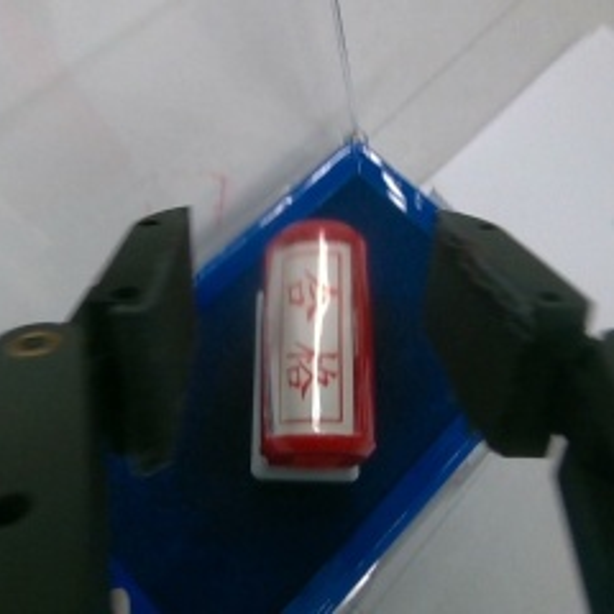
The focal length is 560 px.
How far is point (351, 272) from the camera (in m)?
0.110
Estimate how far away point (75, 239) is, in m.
0.171
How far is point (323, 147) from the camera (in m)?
0.183
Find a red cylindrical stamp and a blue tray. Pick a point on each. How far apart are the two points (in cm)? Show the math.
Red cylindrical stamp: pixel (315, 310), depth ≈ 10.6 cm
Blue tray: pixel (231, 543), depth ≈ 12.8 cm
Difference across the image ≈ 5.7 cm
Depth difference = 12.8 - 10.6 = 2.2 cm
Total distance = √(difference across the image² + depth difference²) = √(5.7² + 2.2²) = 6.1 cm
